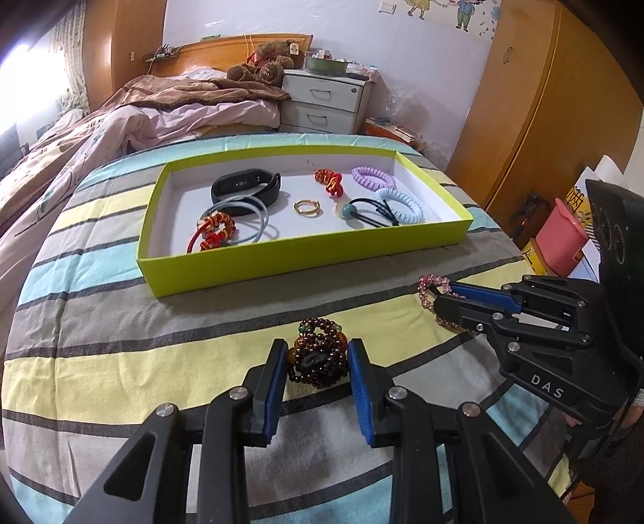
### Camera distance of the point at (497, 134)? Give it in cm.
The point at (497, 134) appears at a camera distance of 68.5 centimetres.

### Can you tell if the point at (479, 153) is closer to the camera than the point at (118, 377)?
no

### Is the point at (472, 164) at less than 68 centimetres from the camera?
no

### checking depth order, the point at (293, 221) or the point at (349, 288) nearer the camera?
Out of the point at (293, 221) and the point at (349, 288), closest to the camera is the point at (349, 288).

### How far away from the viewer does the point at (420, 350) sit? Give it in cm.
The point at (420, 350) is at a depth of 14.7 centimetres.

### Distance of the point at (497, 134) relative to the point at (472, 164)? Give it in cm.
Straight-line distance, the point at (472, 164) to the point at (497, 134): 25.7 centimetres.

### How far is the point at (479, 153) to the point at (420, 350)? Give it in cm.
The distance from the point at (479, 153) to the point at (420, 350) is 118.0 centimetres.

